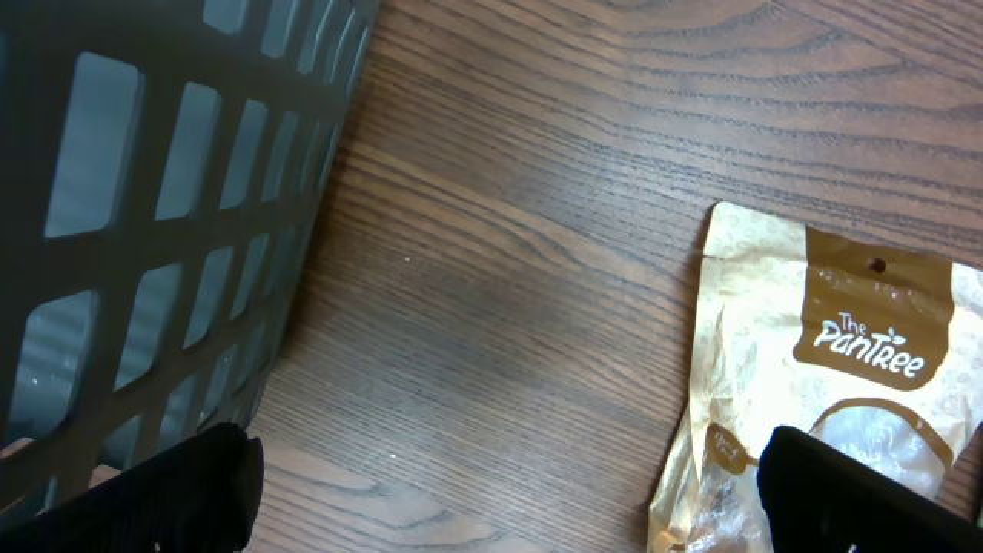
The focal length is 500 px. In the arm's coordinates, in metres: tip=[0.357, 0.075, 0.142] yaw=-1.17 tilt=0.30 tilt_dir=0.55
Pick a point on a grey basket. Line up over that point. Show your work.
Grey basket: at (155, 335)
Where the gripper would land: (505, 296)
Offset right in the picture ≈ -0.083 m
Offset up in the picture ≈ 0.014 m (measured in the arm's xy plane; from this camera angle, the point appears below the landing spot)
Picture right, in the arm's axes = (cos(yaw), sin(yaw)) = (cos(-1.17), sin(-1.17)) = (0.390, -0.921)
Picture up, in the arm's axes = (-sin(yaw), cos(yaw)) = (0.921, 0.390)
Move = offset right * picture right + offset up * picture up = -0.083 * (0.390, -0.921) + 0.014 * (0.921, 0.390) = (-0.019, 0.082) m
Target = tip + move = (0.357, 0.075) + (-0.019, 0.082) = (0.338, 0.157) m
Length of the move = sqrt((-0.019)^2 + 0.082^2) = 0.084 m
Lined up already (within 0.02 m)? 0.084 >= 0.02, so no
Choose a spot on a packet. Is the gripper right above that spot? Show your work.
Packet: at (837, 352)
Where the gripper would land: (505, 296)
Offset right in the picture ≈ 0.154 m
Offset up in the picture ≈ -0.020 m
Picture right, in the arm's axes = (cos(yaw), sin(yaw)) = (cos(-1.17), sin(-1.17)) = (0.390, -0.921)
Picture up, in the arm's axes = (-sin(yaw), cos(yaw)) = (0.921, 0.390)
Move = offset right * picture right + offset up * picture up = 0.154 * (0.390, -0.921) + (-0.020) * (0.921, 0.390) = (0.042, -0.150) m
Target = tip + move = (0.357, 0.075) + (0.042, -0.150) = (0.399, -0.075) m
Length of the move = sqrt(0.042^2 + (-0.150)^2) = 0.156 m
Lined up (within 0.02 m)? 0.156 >= 0.02, so no
